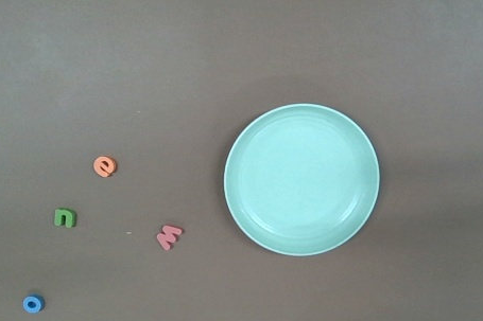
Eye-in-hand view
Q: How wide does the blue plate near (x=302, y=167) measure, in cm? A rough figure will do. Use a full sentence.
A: From the image, the width of the blue plate near (x=302, y=167) is estimated at 20 cm.
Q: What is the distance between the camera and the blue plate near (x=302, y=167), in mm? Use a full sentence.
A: The blue plate near (x=302, y=167) is at a depth of 540 mm.
